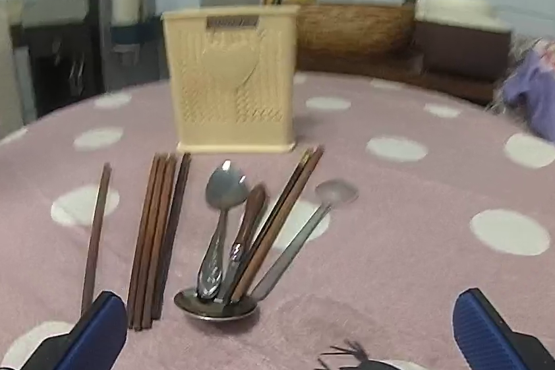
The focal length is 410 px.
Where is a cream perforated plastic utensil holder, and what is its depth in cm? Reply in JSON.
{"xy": [233, 59], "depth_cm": 40.6}
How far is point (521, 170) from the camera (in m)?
0.41
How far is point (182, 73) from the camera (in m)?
0.41
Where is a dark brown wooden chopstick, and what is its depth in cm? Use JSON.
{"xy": [185, 160], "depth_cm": 42.2}
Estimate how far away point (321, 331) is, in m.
0.22
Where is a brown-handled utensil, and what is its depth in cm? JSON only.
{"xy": [258, 196], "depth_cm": 34.8}
